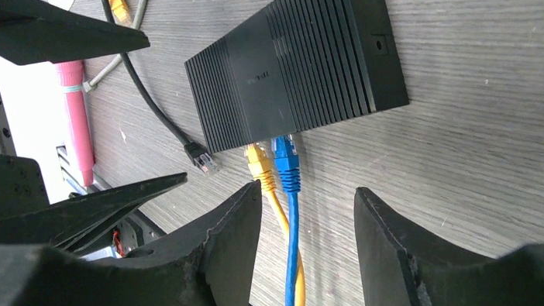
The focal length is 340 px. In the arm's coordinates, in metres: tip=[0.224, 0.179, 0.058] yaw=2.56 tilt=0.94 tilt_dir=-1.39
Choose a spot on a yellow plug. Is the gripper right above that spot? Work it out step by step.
Yellow plug: pixel (118, 5)
Spot straight below the gripper: (363, 169)
Gap right in the image ~ -0.274 m
Gap up in the image ~ 0.111 m
Image right, in the arm's axes = (cos(yaw), sin(yaw)) = (cos(2.56), sin(2.56)) = (-0.836, 0.549)
Image up, in the arm's axes = (-sin(yaw), cos(yaw)) = (-0.549, -0.836)
Move = gap right * image right + gap up * image up = -0.274 * (-0.836, 0.549) + 0.111 * (-0.549, -0.836) = (0.168, -0.243) m
Target = tip + move = (0.224, 0.179) + (0.168, -0.243) = (0.392, -0.064) m
Distance to move = sqrt(0.168**2 + (-0.243)**2) = 0.295 m
Lined up (within 0.02 m)? 0.295 >= 0.02, so no
